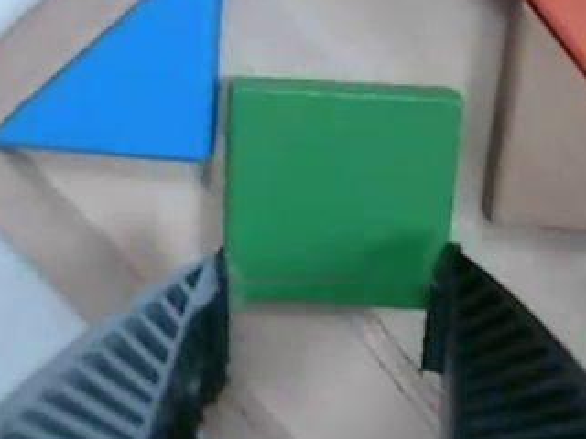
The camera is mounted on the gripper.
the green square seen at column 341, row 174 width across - 3.5 cm
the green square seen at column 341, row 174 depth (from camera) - 12.6 cm
